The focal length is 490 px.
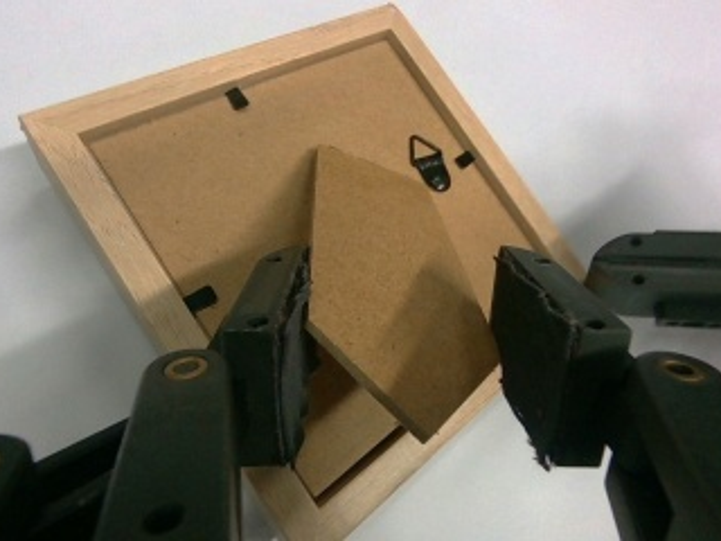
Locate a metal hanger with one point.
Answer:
(429, 158)

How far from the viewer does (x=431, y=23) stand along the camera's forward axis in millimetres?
215

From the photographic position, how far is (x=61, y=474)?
61 mm

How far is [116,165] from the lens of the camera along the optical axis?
12.0 centimetres

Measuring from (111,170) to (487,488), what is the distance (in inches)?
5.72

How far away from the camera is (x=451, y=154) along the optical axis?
161 mm

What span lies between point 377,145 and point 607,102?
0.517 ft

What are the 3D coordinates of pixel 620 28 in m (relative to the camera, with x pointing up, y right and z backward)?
(0.134, 0.144, -0.270)

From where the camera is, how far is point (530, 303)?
0.265ft

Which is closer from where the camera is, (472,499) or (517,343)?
(517,343)

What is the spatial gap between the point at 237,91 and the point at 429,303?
3.43 inches

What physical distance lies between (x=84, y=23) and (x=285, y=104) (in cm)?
7.6

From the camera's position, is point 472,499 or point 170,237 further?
point 472,499

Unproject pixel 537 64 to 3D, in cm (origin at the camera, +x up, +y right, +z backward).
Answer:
(9.9, 8.5, -23.3)

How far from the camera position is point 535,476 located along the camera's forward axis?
16.6 centimetres

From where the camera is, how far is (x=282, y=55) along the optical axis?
144 millimetres

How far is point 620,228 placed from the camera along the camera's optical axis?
0.220 meters

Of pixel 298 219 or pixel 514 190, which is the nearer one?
pixel 298 219
